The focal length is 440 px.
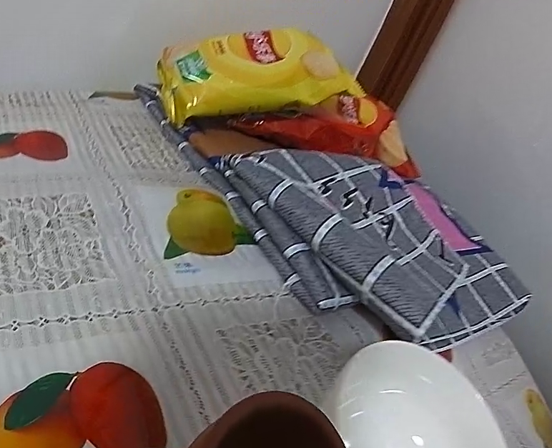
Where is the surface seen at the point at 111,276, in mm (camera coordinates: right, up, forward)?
(-93, -28, 239)

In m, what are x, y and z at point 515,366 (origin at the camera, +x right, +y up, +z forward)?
(0.235, -0.114, 0.363)

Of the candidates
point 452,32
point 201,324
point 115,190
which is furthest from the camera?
point 452,32

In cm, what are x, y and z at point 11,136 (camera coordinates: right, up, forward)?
(-20.6, 8.5, 31.0)

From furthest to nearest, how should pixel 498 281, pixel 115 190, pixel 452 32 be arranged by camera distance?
1. pixel 452 32
2. pixel 498 281
3. pixel 115 190

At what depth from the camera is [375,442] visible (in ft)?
0.72

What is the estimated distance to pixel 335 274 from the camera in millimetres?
287

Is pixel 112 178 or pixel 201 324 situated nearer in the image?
pixel 201 324

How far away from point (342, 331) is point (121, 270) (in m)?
0.14

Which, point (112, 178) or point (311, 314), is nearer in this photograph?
point (311, 314)

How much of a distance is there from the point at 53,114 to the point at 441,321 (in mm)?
371

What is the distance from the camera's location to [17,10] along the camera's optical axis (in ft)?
1.12

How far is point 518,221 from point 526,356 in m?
0.17

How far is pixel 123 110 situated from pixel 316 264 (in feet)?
0.84

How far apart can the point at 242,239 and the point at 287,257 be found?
0.04 metres

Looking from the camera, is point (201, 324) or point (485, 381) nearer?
point (201, 324)

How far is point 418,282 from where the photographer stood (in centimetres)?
26.3

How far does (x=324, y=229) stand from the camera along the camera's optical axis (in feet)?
0.91

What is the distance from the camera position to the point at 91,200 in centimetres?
28.3

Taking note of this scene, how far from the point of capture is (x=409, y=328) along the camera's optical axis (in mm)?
240

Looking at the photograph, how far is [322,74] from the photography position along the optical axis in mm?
400

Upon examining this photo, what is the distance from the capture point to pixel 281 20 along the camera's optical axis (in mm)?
525

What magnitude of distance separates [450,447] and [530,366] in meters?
0.37
